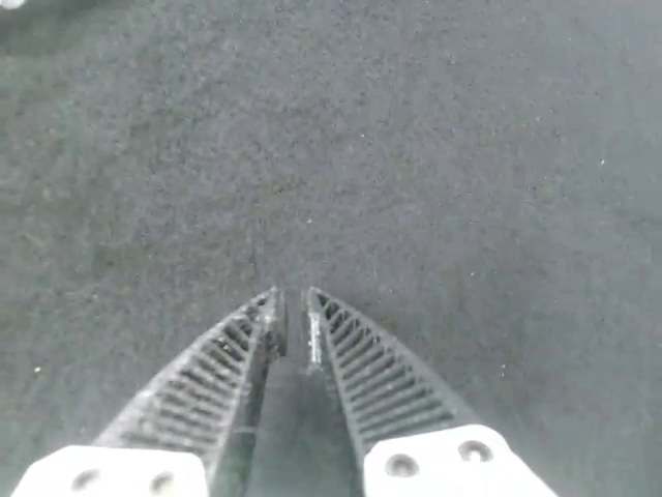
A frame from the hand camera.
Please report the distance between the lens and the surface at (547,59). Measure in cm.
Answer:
22.3
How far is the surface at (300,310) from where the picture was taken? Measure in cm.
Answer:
15.3
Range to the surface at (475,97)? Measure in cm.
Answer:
20.5
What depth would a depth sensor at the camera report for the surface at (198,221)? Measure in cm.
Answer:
15.7
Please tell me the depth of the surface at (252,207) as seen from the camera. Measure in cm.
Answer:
16.3
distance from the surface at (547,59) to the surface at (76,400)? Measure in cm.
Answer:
23.7
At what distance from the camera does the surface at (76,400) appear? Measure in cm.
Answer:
13.3
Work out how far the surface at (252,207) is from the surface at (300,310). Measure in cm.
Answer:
4.0
